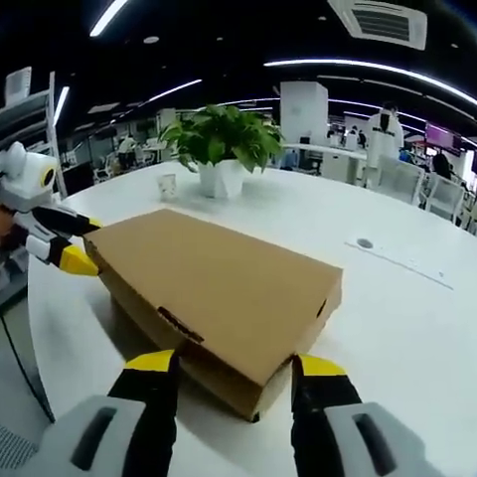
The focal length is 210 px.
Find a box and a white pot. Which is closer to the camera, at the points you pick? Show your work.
Box: at (221, 295), depth: about 12.8 cm
White pot: at (221, 179), depth: about 61.6 cm
Compare the depths: 12.8 < 61.6
Answer: box
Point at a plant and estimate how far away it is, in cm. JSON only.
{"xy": [219, 133], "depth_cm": 50.7}
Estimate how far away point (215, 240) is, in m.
0.185
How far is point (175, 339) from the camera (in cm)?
11.3
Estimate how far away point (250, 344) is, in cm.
9.9
